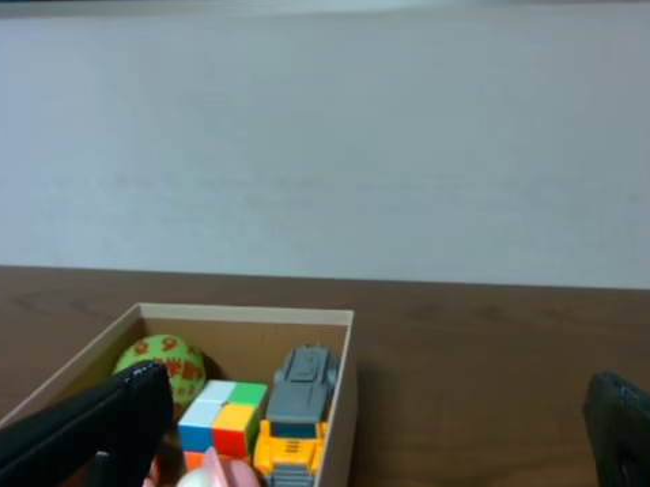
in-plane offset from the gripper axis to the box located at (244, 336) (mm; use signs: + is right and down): -110, 154
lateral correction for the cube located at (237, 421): left
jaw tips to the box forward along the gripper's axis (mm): 227
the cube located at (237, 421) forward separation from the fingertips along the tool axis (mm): 152
